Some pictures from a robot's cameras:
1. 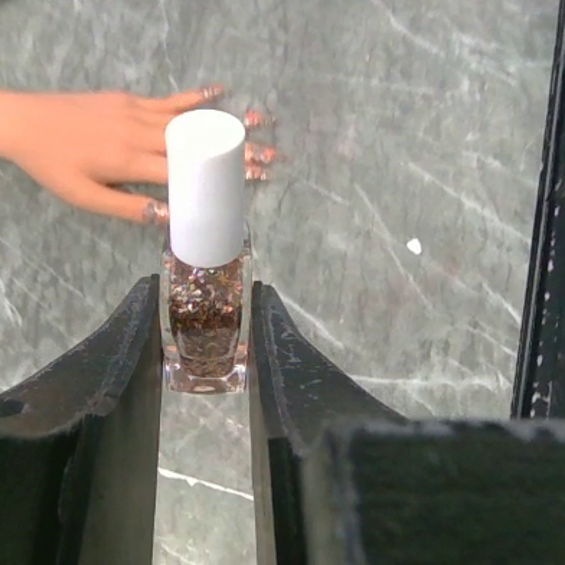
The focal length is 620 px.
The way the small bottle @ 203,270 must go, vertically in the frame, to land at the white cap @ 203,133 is up.
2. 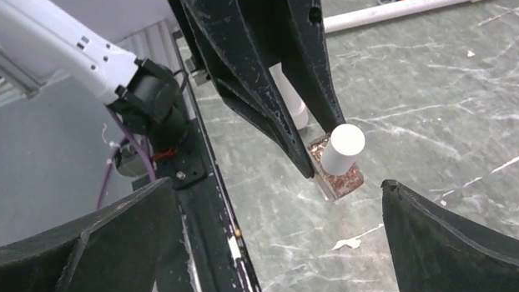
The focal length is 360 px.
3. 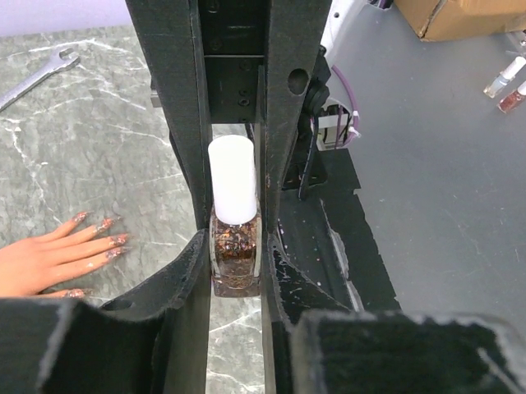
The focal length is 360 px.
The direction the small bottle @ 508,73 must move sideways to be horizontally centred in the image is left.
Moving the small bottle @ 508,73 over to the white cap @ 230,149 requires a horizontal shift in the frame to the left.
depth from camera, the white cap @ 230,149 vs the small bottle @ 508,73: closer
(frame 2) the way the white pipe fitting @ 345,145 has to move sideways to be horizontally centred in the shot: left.
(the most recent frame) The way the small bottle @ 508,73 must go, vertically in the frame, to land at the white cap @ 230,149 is down.
